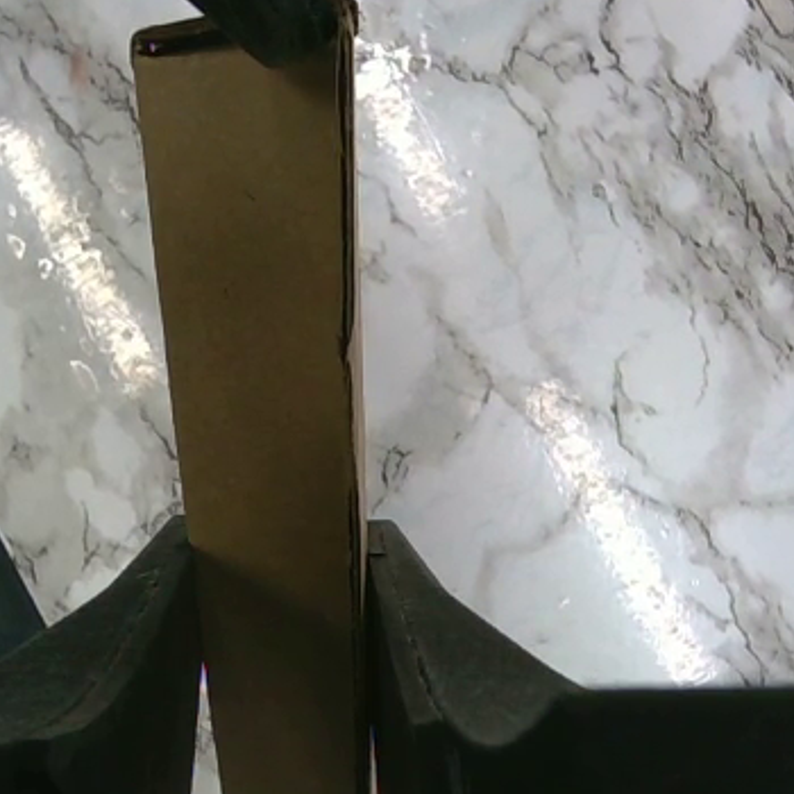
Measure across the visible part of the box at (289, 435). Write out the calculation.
Real size: about 2.5 cm
Opposite edges: (177, 438), (359, 434)
Size in the image = sqrt((359 - 177)^2 + (438 - 434)^2) = 182 px
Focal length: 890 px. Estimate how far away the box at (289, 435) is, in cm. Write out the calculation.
Depth = focal length * real size / size in the image = 890 * 2.5 / 182 = 12.2 cm
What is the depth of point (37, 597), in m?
0.285
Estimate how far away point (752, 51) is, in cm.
25.6
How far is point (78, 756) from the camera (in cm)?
6.3
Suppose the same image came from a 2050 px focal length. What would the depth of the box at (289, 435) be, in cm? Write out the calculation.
Depth = focal length * real size / size in the image = 2050 * 2.5 / 182 = 28.2 cm
